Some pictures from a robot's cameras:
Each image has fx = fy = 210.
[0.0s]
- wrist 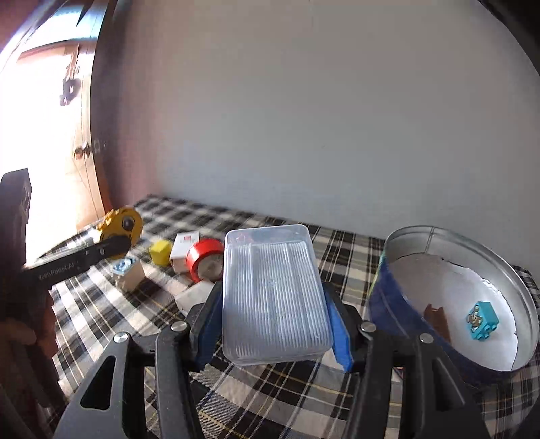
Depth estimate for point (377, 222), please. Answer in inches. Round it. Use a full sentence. The depth of point (377, 222) is 14 in.
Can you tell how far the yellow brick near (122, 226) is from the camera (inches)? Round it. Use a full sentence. The z-distance from the camera to the yellow brick near (122, 226) is 7 in.
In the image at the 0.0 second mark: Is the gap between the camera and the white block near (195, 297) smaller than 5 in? No.
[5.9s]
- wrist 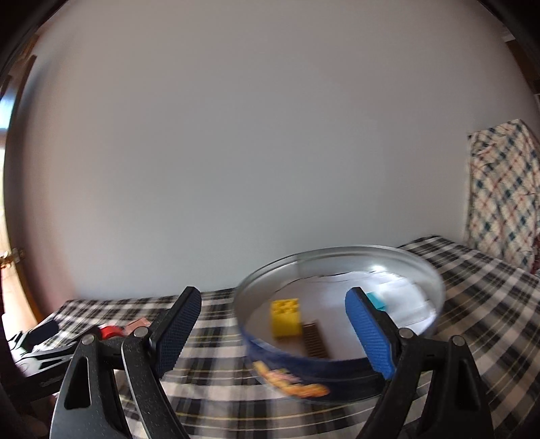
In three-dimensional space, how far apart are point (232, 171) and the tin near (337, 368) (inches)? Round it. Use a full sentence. Measured point to point, point (232, 171) and the tin near (337, 368) are 14 in apart.
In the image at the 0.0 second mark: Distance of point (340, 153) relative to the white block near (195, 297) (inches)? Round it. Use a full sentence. Going straight from the white block near (195, 297) to point (340, 153) covers 13 in.
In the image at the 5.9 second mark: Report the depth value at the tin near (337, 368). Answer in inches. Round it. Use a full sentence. From the lens, the tin near (337, 368) is about 5 in away.
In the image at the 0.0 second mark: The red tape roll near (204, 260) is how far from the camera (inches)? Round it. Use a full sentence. The red tape roll near (204, 260) sits 9 in from the camera.
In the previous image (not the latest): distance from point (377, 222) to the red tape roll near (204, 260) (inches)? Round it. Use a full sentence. The actual distance between point (377, 222) and the red tape roll near (204, 260) is close to 12 in.
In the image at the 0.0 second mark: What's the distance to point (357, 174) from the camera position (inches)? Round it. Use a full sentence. The estimated depth of point (357, 174) from the camera is 14 in.
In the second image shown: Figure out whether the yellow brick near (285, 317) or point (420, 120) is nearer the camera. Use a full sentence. Between point (420, 120) and the yellow brick near (285, 317), the one closer to the camera is the yellow brick near (285, 317).
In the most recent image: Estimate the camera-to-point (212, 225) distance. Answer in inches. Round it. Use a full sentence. The estimated depth of point (212, 225) from the camera is 16 in.
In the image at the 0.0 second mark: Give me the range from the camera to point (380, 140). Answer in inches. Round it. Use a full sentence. The distance between the lens and point (380, 140) is 12 in.
